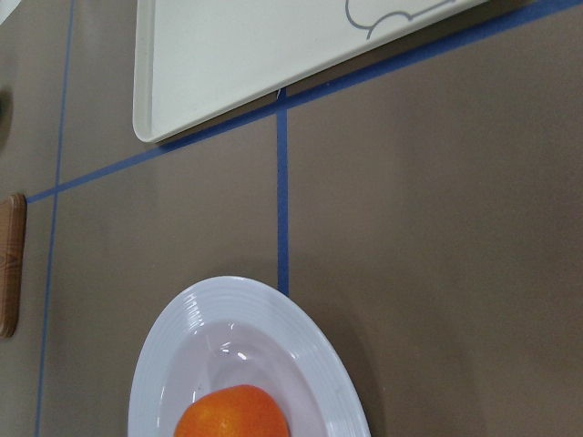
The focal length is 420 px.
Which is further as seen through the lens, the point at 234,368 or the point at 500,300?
the point at 234,368

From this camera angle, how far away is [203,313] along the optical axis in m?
0.306

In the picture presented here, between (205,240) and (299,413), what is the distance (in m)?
0.162

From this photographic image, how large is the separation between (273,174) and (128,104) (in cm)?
24.9

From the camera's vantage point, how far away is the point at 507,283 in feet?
0.696

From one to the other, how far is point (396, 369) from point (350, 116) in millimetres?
163

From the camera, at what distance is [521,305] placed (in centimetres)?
20.7

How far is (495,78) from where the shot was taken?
22.8 cm

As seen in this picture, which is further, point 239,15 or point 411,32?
point 239,15

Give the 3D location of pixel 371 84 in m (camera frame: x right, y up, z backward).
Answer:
(0.052, 0.088, -0.278)

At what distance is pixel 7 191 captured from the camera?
698mm

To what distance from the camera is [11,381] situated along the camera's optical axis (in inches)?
23.47

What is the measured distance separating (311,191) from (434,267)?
0.330 ft

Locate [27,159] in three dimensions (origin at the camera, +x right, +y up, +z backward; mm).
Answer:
(-414, 90, -657)

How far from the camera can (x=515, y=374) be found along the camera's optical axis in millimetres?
205

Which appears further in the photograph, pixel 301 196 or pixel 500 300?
pixel 301 196

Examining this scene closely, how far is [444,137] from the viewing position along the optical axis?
242 millimetres

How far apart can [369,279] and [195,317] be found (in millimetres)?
134

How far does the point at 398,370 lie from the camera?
0.242 metres

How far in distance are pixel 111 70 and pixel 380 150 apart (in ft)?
1.300

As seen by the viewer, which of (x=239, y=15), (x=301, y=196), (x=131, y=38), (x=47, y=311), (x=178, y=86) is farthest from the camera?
(x=47, y=311)

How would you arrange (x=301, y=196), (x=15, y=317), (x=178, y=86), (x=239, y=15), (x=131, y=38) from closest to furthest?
(x=301, y=196), (x=239, y=15), (x=178, y=86), (x=131, y=38), (x=15, y=317)

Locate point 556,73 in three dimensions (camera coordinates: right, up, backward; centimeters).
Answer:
(13.2, 7.2, -21.0)
